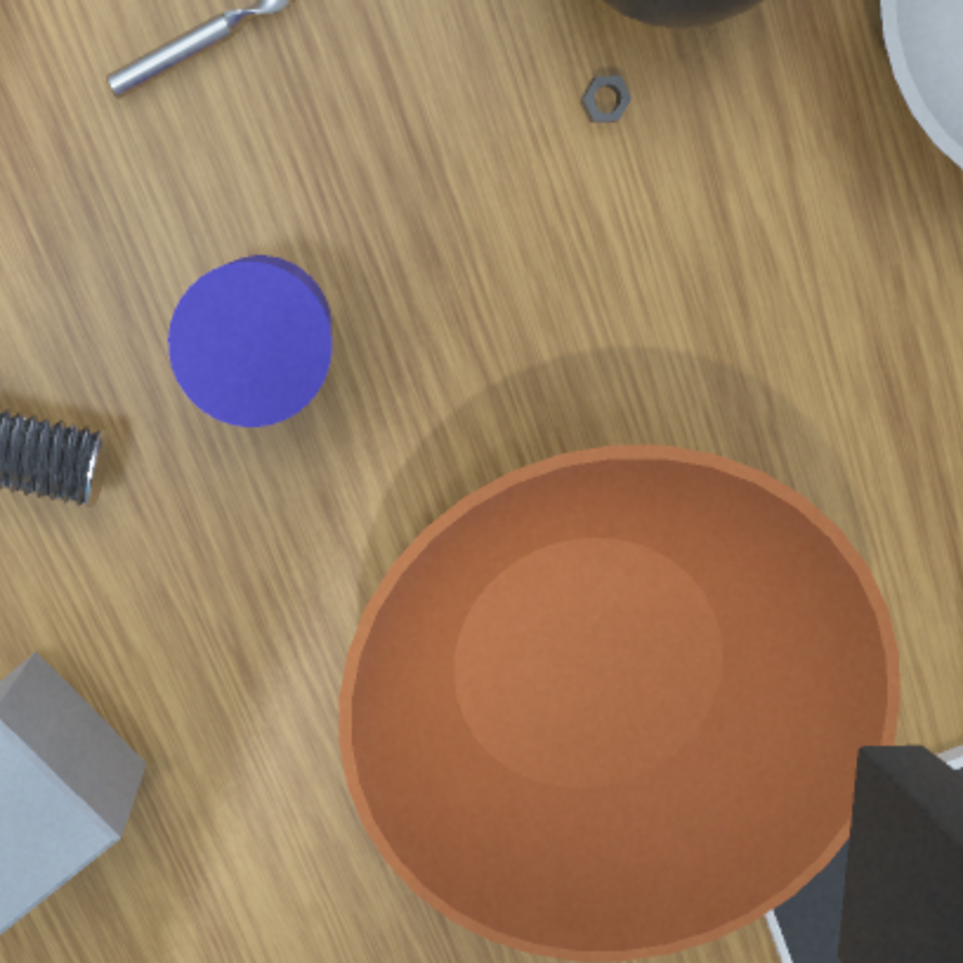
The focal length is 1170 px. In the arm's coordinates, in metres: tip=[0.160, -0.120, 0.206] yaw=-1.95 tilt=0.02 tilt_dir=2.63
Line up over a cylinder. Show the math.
Cylinder: at (251, 341)
Spot straight below the gripper: (340, 435)
Error right in the image ≈ -0.019 m
Error up in the image ≈ 0.028 m
Image right, in the arm's axes = (cos(yaw), sin(yaw)) = (cos(-1.95), sin(-1.95)) = (-0.370, -0.929)
Image up, in the arm's axes = (-sin(yaw), cos(yaw)) = (0.929, -0.370)
Move = error right × image right + error up × image up = -0.019 × (-0.370, -0.929) + 0.028 × (0.929, -0.370) = (0.033, 0.007) m
New position = tip + move = (0.160, -0.120) + (0.033, 0.007) = (0.193, -0.113) m
Distance to move = √(0.033² + 0.007²) = 0.034 m
Lined up already (within 0.02 m)? 0.034 ≥ 0.02, so no
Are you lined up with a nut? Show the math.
Nut: at (619, 93)
Spot straight below the gripper: (340, 435)
Error right in the image ≈ 0.067 m
Error up in the image ≈ 0.078 m
Image right, in the arm's axes = (cos(yaw), sin(yaw)) = (cos(-1.95), sin(-1.95)) = (-0.370, -0.929)
Image up, in the arm's axes = (-sin(yaw), cos(yaw)) = (0.929, -0.370)
Move = error right × image right + error up × image up = 0.067 × (-0.370, -0.929) + 0.078 × (0.929, -0.370) = (0.048, -0.091) m
New position = tip + move = (0.160, -0.120) + (0.048, -0.091) = (0.208, -0.211) m
Distance to move = √(0.048² + (-0.091)²) = 0.103 m
Lined up (within 0.02 m)? 0.103 ≥ 0.02, so no
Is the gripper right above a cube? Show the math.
Cube: at (12, 796)
Spot straight below the gripper: (340, 435)
Error right in the image ≈ -0.079 m
Error up in the image ≈ -0.077 m
Image right, in the arm's axes = (cos(yaw), sin(yaw)) = (cos(-1.95), sin(-1.95)) = (-0.370, -0.929)
Image up, in the arm's axes = (-sin(yaw), cos(yaw)) = (0.929, -0.370)
Move = error right × image right + error up × image up = -0.079 × (-0.370, -0.929) + (-0.077) × (0.929, -0.370) = (-0.042, 0.102) m
New position = tip + move = (0.160, -0.120) + (-0.042, 0.102) = (0.118, -0.018) m
Distance to move = √((-0.042)² + 0.102²) = 0.110 m
Lined up (within 0.02 m)? 0.110 ≥ 0.02, so no
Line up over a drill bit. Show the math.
Drill bit: at (187, 46)
Spot straight below the gripper: (340, 435)
Error right in the image ≈ -0.032 m
Error up in the image ≈ 0.091 m
Image right, in the arm's axes = (cos(yaw), sin(yaw)) = (cos(-1.95), sin(-1.95)) = (-0.370, -0.929)
Image up, in the arm's axes = (-sin(yaw), cos(yaw)) = (0.929, -0.370)
Move = error right × image right + error up × image up = -0.032 × (-0.370, -0.929) + 0.091 × (0.929, -0.370) = (0.096, -0.004) m
New position = tip + move = (0.160, -0.120) + (0.096, -0.004) = (0.256, -0.124) m
Distance to move = √(0.096² + (-0.004)²) = 0.096 m
Lined up already (within 0.02 m)? 0.096 ≥ 0.02, so no
